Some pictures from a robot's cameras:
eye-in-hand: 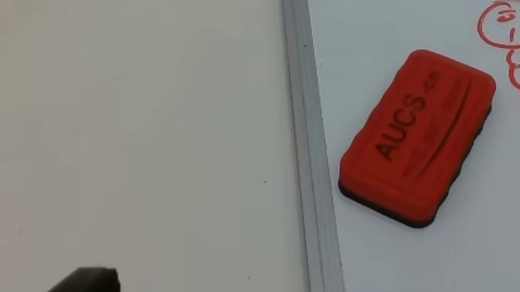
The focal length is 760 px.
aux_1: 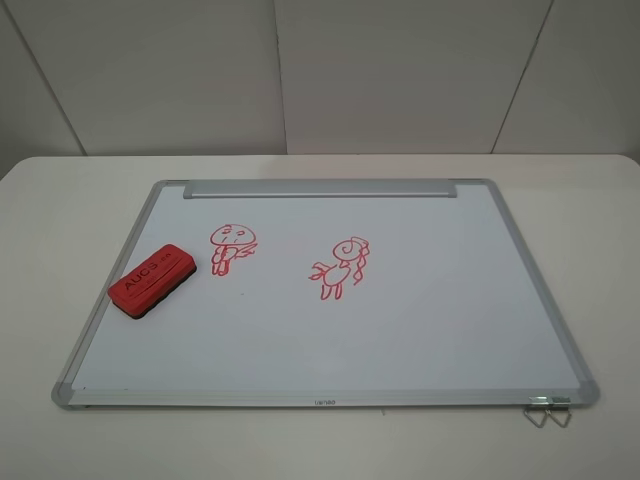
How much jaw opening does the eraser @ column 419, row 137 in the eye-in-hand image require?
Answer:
5.8 centimeters
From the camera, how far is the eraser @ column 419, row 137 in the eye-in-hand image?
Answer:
43.0 centimeters
